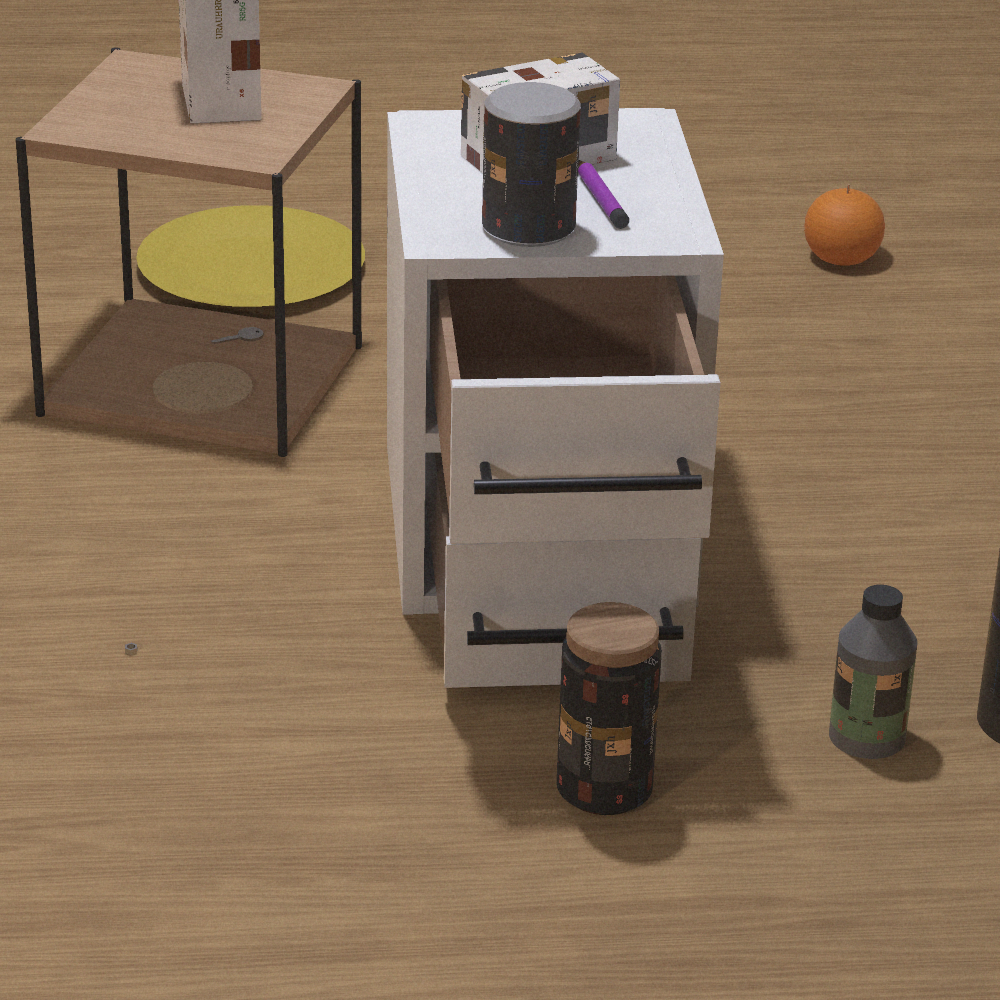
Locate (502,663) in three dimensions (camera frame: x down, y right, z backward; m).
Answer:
(0.128, 0.002, -2.176)

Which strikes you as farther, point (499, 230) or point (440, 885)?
point (499, 230)

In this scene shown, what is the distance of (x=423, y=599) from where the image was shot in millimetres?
2300

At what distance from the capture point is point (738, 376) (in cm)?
267.2

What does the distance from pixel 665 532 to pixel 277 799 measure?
355mm

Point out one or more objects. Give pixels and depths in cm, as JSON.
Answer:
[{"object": "plate", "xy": [243, 256], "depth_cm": 285.8}, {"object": "key", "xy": [243, 335], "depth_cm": 268.1}]

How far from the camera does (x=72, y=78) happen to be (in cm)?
325.6

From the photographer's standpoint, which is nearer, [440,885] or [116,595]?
[440,885]

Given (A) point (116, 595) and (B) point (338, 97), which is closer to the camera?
(A) point (116, 595)

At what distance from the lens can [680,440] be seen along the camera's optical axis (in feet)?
6.707

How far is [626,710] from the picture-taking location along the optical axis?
2025mm

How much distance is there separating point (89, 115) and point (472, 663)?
0.660 m

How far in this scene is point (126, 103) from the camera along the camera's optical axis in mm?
2504

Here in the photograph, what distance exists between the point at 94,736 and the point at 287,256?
0.838 m

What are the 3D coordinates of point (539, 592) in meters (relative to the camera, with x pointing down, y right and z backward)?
(0.072, 0.031, -2.144)

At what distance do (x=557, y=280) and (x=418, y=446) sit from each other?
0.190m

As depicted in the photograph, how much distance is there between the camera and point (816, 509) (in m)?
2.465

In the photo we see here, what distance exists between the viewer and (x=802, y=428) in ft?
8.491
